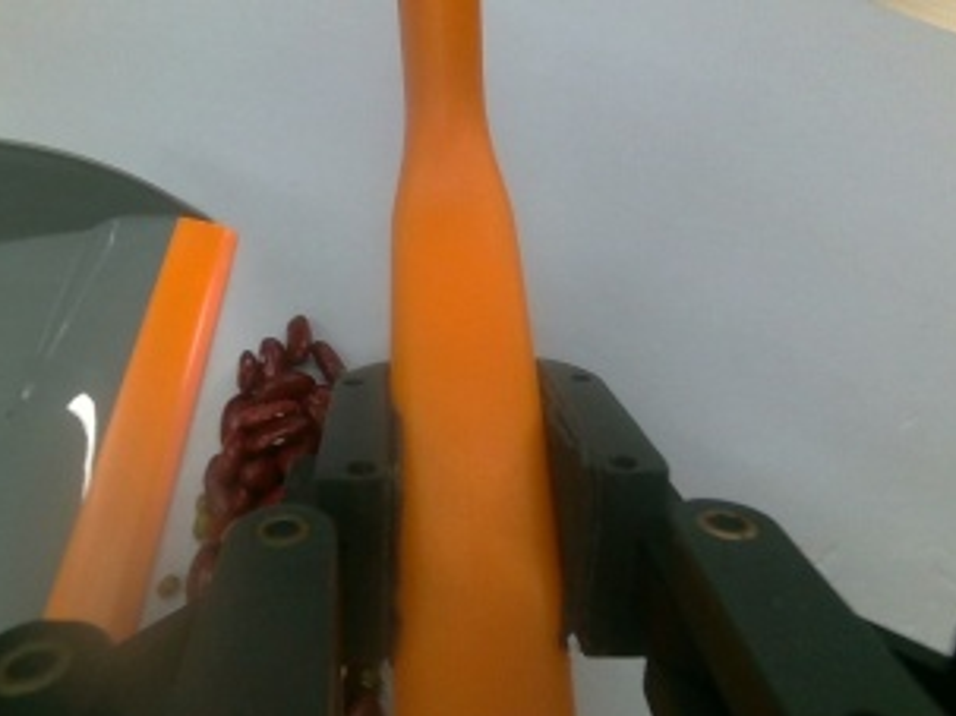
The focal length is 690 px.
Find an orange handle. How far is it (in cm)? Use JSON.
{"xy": [481, 657], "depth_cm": 7.7}
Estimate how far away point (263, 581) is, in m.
0.063
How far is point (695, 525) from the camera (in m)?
0.070
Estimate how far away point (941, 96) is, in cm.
24.7
